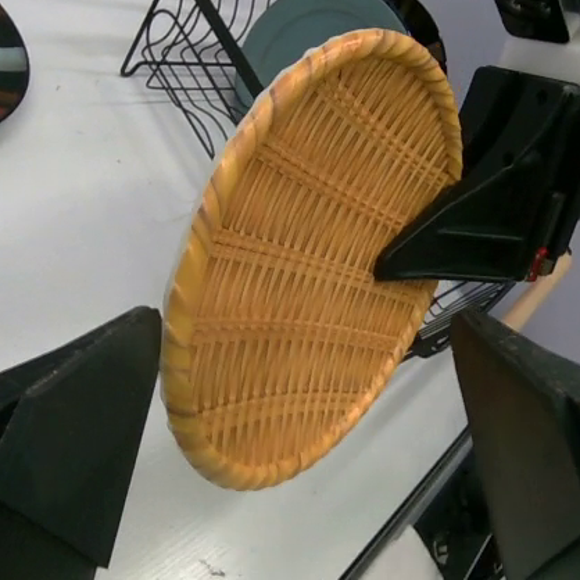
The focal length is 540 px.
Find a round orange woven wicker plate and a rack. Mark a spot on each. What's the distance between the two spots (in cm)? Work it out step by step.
Round orange woven wicker plate: pixel (286, 337), depth: about 21.2 cm
Rack: pixel (203, 45), depth: about 68.9 cm
Offset in the image plane: about 33.2 cm
Depth offset = 68.9 - 21.2 = 47.7 cm
Straight-line distance = sqrt(offset in the image plane^2 + depth offset^2) = sqrt(33.2^2 + 47.7^2) = 58.1 cm
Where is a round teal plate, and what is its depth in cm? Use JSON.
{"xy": [322, 10], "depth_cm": 59.7}
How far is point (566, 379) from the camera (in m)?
0.091
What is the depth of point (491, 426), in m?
0.116
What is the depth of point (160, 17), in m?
0.661
